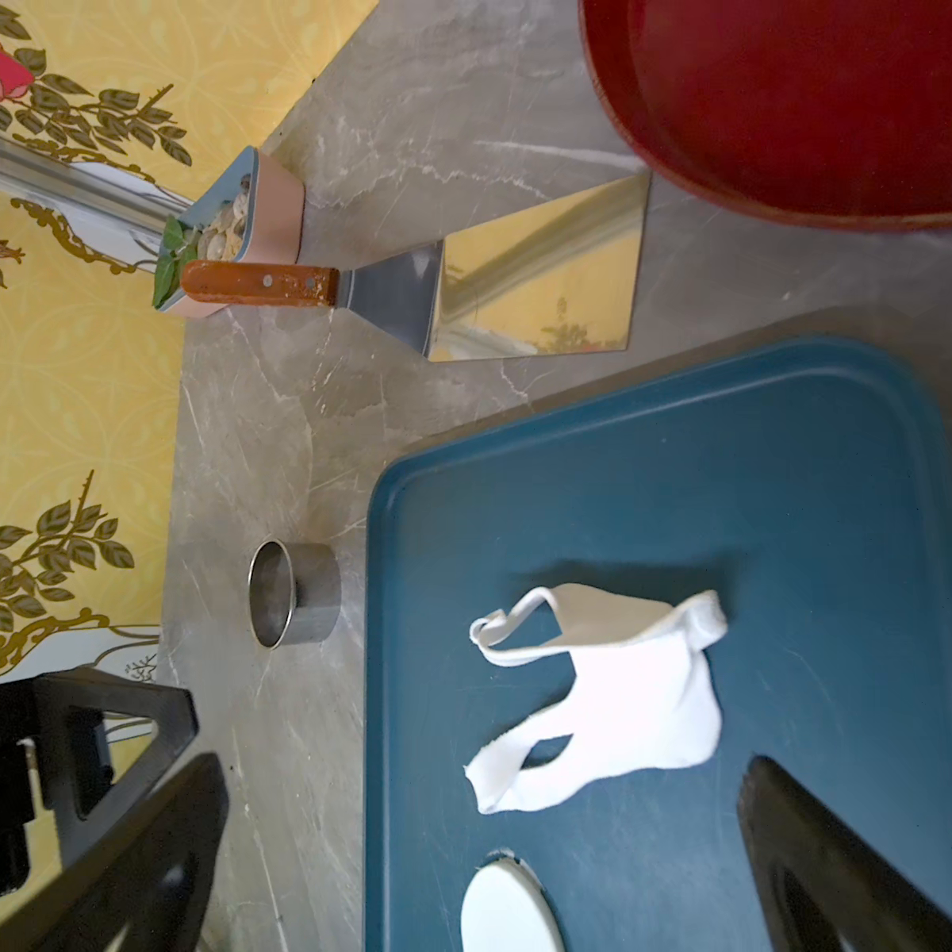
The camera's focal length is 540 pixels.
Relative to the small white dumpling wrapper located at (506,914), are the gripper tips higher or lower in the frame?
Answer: Higher.
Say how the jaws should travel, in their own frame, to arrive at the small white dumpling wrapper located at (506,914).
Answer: Right by 0.5 inches, down by 6.7 inches, forward by 2.6 inches.
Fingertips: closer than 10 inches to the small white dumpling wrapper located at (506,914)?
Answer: Yes.
